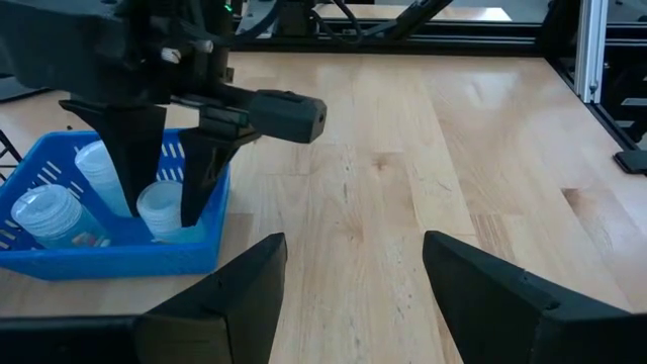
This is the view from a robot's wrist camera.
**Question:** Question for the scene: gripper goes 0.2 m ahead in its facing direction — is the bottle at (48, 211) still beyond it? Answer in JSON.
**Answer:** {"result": false}

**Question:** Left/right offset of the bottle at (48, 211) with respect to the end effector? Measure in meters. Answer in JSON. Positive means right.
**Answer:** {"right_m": -0.184}

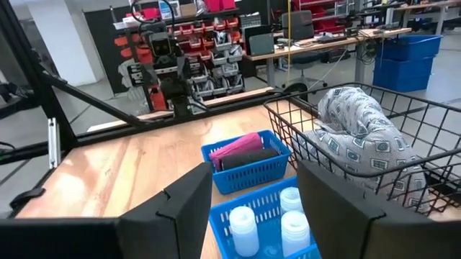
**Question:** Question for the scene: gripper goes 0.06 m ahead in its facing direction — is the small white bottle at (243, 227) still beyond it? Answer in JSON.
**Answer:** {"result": true}

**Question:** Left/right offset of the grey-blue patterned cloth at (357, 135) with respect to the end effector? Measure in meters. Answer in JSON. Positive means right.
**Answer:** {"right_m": 0.151}

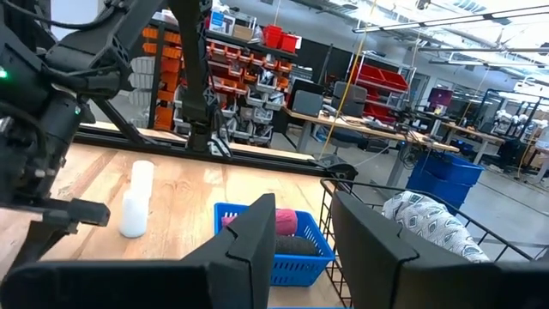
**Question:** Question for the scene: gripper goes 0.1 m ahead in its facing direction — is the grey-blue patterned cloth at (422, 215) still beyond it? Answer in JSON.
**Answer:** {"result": true}

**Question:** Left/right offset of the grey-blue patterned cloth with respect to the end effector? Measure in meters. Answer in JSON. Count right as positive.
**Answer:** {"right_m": 0.191}

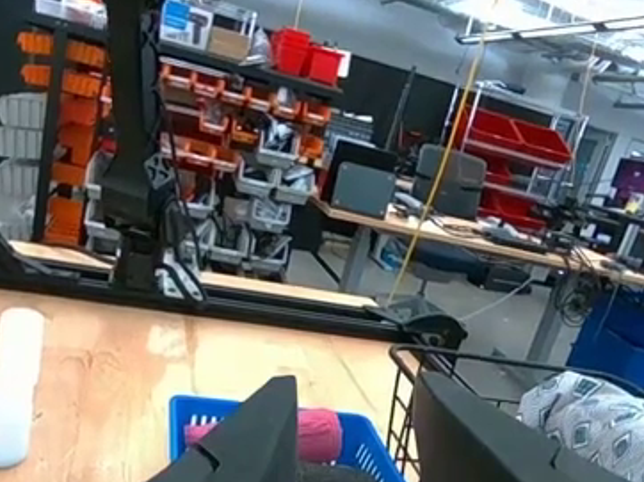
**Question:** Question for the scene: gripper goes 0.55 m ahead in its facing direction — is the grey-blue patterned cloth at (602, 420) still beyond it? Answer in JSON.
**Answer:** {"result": false}

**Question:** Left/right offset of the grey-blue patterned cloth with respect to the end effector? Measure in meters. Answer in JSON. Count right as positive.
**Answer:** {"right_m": 0.191}

